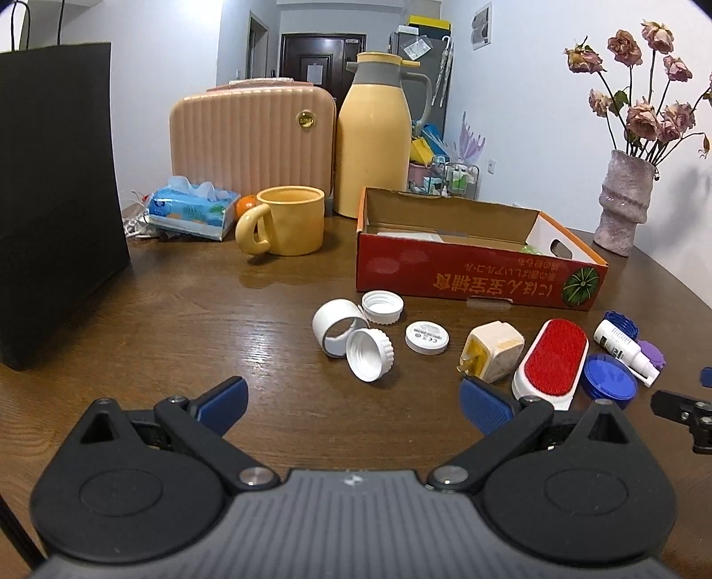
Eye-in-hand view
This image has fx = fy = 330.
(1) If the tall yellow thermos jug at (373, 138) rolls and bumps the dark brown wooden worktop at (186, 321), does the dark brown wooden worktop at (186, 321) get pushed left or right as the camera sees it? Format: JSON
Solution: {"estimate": "left"}
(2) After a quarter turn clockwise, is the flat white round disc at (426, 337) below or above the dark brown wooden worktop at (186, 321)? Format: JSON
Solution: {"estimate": "below"}
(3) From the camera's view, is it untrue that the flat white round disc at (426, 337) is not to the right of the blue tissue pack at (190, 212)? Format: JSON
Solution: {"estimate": "yes"}
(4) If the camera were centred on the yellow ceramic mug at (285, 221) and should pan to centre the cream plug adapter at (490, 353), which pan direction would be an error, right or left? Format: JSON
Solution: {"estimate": "left"}
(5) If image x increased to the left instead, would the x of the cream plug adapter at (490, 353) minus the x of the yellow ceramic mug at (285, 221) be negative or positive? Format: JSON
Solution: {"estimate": "negative"}
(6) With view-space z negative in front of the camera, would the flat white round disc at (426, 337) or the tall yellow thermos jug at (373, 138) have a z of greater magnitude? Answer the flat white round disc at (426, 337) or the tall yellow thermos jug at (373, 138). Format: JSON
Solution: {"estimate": "the tall yellow thermos jug"}
